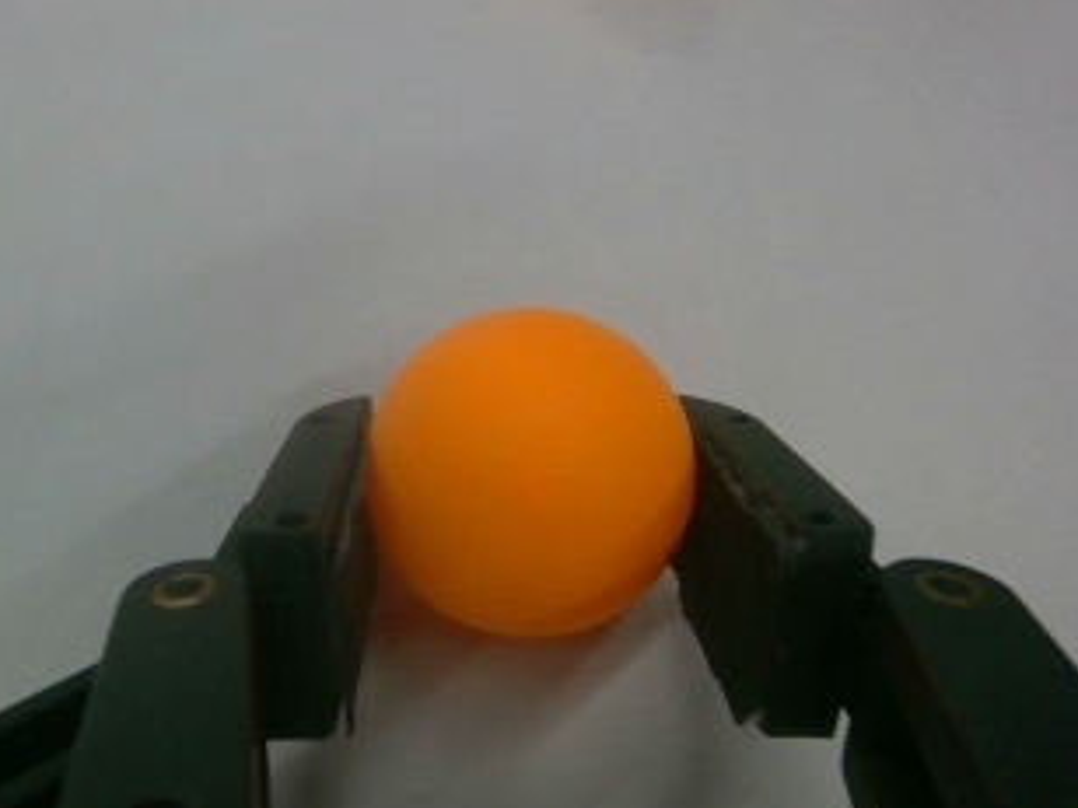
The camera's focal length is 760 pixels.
lens-to-orange ball distance: 72 millimetres.
the orange ball grasp width: 35 millimetres.
